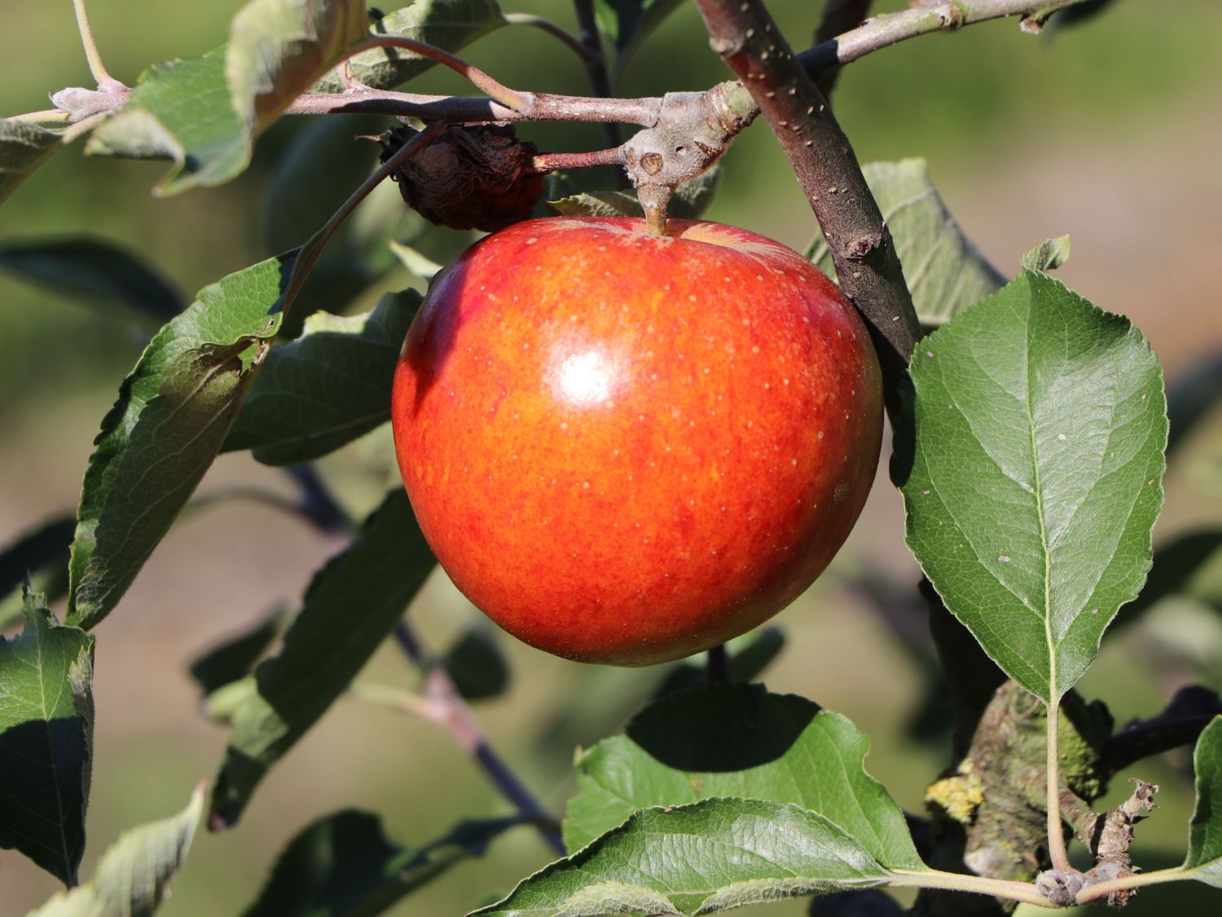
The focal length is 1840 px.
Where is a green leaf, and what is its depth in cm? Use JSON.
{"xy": [1035, 473], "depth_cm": 29.1}
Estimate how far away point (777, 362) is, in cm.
27.1
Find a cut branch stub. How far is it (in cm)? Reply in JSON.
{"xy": [681, 146], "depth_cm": 28.0}
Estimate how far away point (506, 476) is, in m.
0.28
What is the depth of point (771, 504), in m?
0.27
